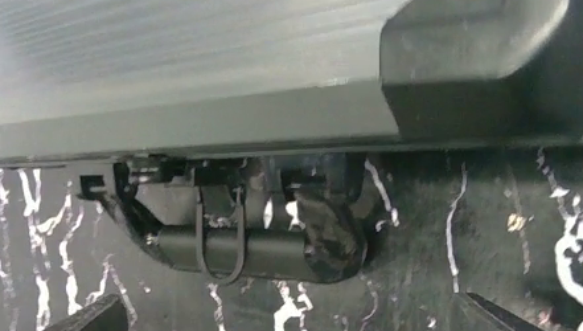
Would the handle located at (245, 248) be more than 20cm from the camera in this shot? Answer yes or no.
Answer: yes
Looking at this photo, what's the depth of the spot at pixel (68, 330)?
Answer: As far as I can tell, the spot at pixel (68, 330) is 11.4cm from the camera.
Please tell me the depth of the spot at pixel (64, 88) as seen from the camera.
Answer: Relative to the camera, the spot at pixel (64, 88) sits at a depth of 20.4cm.
